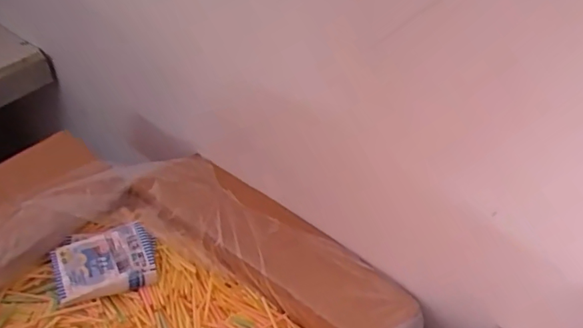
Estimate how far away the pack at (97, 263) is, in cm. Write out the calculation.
Edge pixels: (54, 275), (154, 250)
Actual size ≈ 12.0 cm
Size in the image = √((154 - 54)² + (275 - 250)²) = 103 px
Focal length ≈ 480 px
Distance from the camera = focal length · actual size / size in the image = 480 · 12.0 / 103 = 55.9 cm
